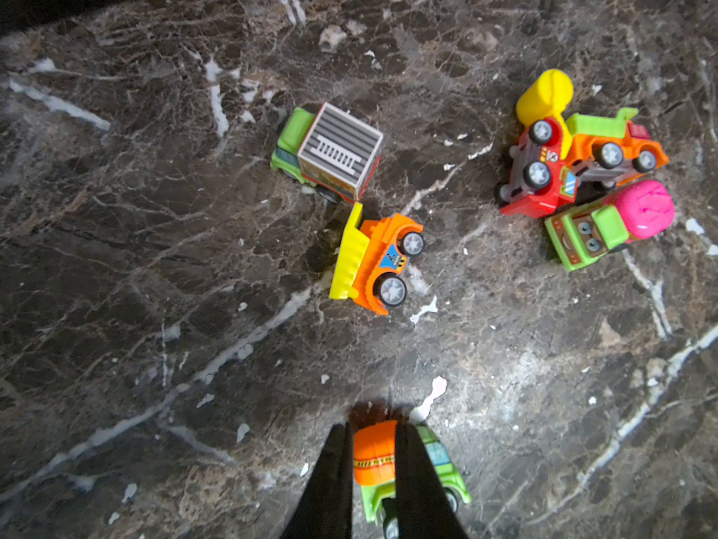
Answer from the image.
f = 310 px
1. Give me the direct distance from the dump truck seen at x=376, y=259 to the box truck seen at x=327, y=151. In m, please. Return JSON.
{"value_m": 0.048}
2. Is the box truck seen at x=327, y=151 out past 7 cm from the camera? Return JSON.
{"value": true}
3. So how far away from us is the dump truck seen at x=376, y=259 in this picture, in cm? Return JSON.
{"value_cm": 14.1}
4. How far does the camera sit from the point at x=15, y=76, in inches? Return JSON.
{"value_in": 6.3}
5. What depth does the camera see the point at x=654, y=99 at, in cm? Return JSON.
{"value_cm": 18.5}
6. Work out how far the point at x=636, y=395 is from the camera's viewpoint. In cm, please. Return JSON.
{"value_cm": 17.4}
